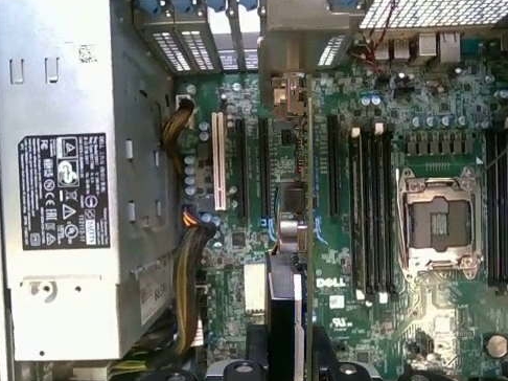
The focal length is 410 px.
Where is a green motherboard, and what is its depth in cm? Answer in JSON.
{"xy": [437, 319], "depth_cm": 37.7}
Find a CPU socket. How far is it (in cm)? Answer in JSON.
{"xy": [439, 207], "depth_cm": 37.0}
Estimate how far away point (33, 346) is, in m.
0.237
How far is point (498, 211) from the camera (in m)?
0.372
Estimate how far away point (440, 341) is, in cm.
37.8
